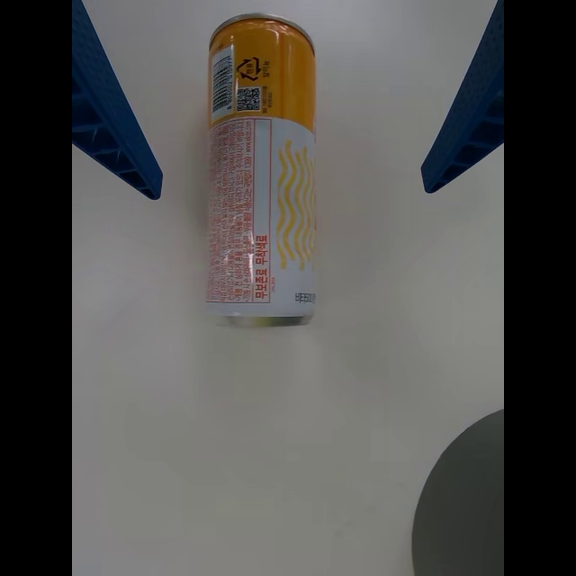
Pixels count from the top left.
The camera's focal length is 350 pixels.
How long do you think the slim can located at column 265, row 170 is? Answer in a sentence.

Measured along its longest side, the slim can located at column 265, row 170 is about 13.1 centimeters.

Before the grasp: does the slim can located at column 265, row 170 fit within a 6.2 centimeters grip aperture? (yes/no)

Yes.

